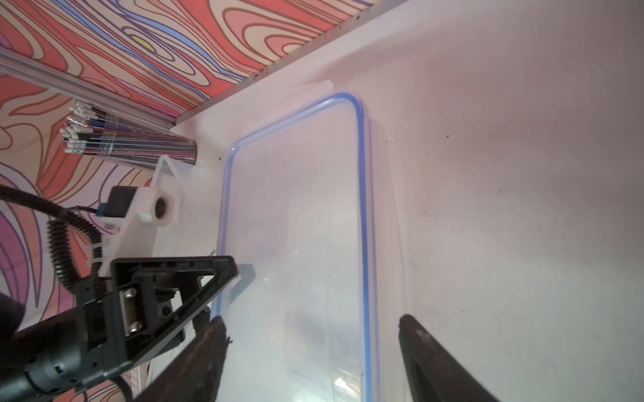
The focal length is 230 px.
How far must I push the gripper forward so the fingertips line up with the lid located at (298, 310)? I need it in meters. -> Roughly 0.110m
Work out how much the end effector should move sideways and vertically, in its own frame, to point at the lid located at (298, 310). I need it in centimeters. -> 1.5cm to the left, then 12.5cm down
